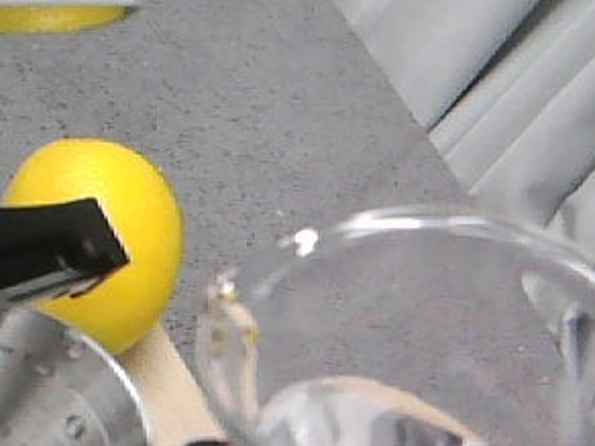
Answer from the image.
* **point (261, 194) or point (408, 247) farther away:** point (261, 194)
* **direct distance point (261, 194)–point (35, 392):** 15.8 inches
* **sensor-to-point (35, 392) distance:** 6.3 inches
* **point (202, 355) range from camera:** 4.2 inches
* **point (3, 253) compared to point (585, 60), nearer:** point (3, 253)
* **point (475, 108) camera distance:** 27.6 inches
